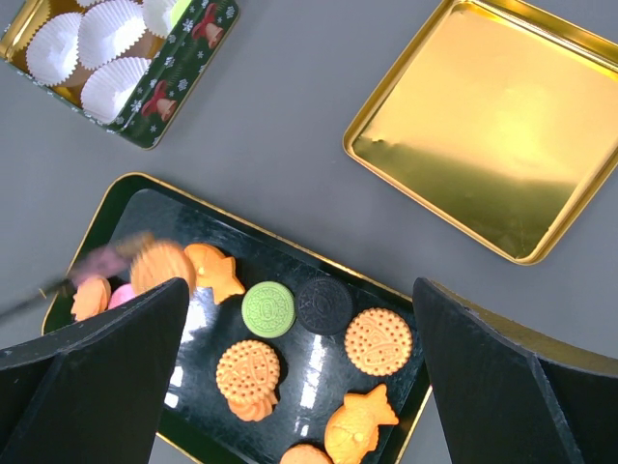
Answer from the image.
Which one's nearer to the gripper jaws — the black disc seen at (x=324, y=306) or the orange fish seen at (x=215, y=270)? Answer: black disc
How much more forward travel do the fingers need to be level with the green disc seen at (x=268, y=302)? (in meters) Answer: 0.072
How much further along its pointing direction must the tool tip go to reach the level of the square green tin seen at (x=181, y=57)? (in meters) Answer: 0.251
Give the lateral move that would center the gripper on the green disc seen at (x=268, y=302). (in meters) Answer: left 0.028
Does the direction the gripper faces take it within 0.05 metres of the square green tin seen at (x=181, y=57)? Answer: nope
